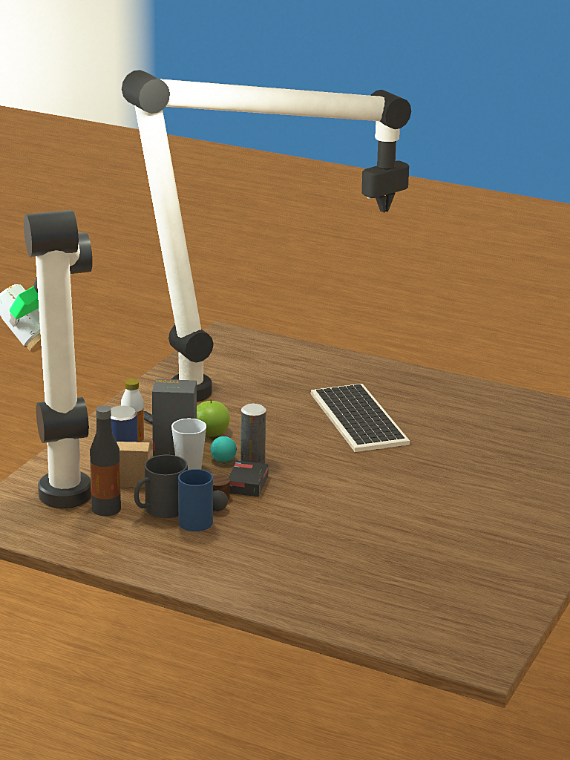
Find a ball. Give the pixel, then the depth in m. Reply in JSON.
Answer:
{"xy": [219, 500], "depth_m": 3.488}

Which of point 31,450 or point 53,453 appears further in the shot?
point 31,450

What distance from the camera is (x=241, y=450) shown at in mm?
3677

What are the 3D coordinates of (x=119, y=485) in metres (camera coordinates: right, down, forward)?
(-0.339, 0.214, 3.476)

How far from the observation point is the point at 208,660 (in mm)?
4542

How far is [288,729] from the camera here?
14.053 feet

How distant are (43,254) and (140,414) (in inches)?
20.97

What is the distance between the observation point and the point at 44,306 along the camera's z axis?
336.7 cm

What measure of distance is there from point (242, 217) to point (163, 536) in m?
4.32

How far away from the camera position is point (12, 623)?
184.38 inches

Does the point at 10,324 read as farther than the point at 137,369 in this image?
No

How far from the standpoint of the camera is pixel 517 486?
3633 mm

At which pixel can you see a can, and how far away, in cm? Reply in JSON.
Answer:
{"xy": [253, 433], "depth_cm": 364.1}

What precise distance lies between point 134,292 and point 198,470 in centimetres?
342.7

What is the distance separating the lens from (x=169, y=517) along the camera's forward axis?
11.426ft

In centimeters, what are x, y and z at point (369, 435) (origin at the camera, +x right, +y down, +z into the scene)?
(18.9, 12.3, 379.6)

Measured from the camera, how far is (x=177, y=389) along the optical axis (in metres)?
3.67

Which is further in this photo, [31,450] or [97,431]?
[31,450]

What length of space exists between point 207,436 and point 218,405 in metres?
0.07
